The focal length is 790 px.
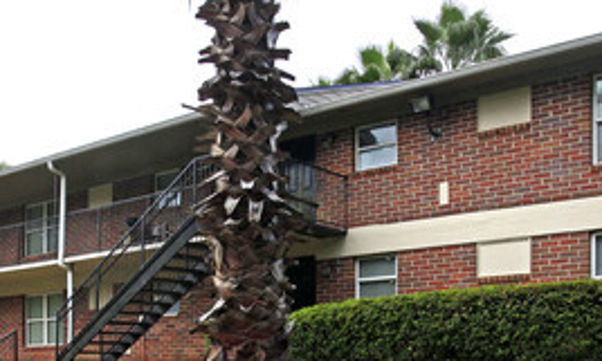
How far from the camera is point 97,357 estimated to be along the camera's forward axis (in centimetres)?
1647

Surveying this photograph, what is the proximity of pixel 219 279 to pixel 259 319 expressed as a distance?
400 mm

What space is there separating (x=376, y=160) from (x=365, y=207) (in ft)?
3.07

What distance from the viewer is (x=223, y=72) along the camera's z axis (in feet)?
19.1

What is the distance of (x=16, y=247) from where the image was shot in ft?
73.0

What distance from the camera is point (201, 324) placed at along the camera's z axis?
5394 millimetres

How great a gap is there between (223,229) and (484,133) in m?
9.11

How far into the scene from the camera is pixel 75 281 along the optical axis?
19697 millimetres

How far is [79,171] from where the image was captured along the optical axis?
19.7 m

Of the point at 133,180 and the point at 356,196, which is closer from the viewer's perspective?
the point at 356,196

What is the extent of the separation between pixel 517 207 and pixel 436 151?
186 cm

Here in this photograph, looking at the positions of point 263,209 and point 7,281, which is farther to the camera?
point 7,281

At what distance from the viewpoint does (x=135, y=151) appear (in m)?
18.0

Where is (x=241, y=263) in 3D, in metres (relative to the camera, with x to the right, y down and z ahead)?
(-0.42, 0.59, 5.45)

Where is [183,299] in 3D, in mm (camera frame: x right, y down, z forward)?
(-2627, 2651, 17157)

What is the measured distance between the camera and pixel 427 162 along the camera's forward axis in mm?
14324

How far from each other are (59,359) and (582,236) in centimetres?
1001

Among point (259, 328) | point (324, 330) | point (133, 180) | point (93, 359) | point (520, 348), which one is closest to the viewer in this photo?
point (259, 328)

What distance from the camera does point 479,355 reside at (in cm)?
966

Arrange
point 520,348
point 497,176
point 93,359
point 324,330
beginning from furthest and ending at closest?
1. point 93,359
2. point 497,176
3. point 324,330
4. point 520,348

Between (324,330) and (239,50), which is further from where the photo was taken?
(324,330)

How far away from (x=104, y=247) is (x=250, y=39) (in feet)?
43.9

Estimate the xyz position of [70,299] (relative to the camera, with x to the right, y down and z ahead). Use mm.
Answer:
(-4926, 2544, 16373)
